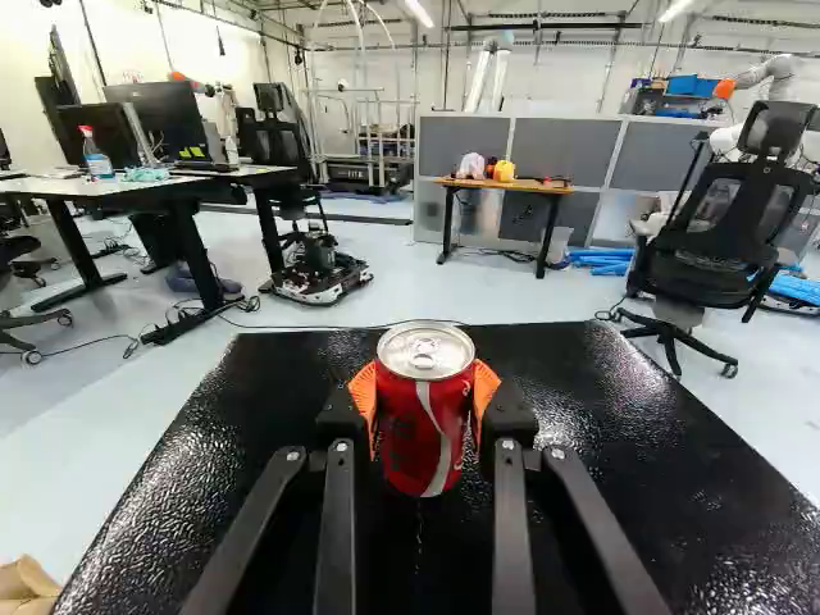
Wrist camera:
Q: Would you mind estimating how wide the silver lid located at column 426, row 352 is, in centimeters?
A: I'd estimate 5.3 centimeters.
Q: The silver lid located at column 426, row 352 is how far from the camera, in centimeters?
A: It's 16.4 centimeters away.
